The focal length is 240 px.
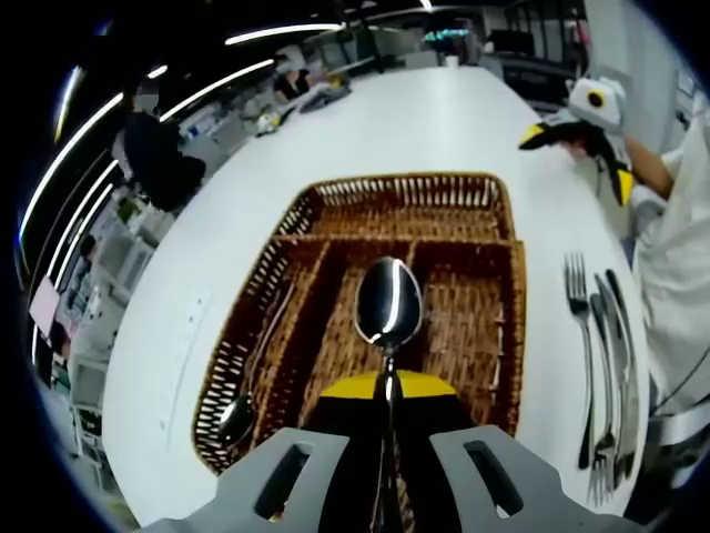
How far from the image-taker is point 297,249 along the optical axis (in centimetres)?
26.0

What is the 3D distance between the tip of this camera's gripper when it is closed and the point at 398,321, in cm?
3.3

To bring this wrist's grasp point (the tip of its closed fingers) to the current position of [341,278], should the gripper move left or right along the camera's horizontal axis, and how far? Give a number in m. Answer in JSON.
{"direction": "left", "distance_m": 0.036}

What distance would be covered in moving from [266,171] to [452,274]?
21.76 inches

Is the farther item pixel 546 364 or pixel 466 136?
pixel 466 136

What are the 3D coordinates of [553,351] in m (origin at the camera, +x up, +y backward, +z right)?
(-0.067, -0.155, 0.153)

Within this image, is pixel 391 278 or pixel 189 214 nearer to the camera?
pixel 391 278

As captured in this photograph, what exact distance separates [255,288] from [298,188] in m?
0.249

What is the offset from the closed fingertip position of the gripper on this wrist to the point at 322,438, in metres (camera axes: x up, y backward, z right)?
(0.000, 0.066, -0.014)

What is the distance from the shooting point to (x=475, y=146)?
13.89 inches

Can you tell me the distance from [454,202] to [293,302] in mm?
222

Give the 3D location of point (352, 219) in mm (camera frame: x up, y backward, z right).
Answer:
(72, -306, -33)

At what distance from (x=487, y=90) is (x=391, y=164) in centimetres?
61.9

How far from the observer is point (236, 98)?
231.4 centimetres

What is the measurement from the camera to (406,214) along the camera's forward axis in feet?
0.934

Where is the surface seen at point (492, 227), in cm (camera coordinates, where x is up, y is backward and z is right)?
(5.3, -23.9, 12.9)

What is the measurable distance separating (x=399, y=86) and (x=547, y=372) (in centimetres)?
110.5

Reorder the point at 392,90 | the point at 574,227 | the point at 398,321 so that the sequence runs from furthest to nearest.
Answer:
the point at 392,90 → the point at 574,227 → the point at 398,321

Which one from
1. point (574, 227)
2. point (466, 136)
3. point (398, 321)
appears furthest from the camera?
point (466, 136)

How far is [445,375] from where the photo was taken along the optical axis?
0.170 m

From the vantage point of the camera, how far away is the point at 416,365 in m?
0.182

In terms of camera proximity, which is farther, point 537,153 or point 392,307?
point 537,153

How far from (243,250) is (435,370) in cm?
34.7

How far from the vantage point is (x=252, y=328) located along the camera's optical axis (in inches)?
9.29

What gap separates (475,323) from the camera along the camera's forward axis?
0.187 metres

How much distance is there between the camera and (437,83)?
0.710 m

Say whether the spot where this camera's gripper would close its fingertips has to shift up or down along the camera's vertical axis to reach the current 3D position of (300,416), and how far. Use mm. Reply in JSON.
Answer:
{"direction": "down", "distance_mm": 79}
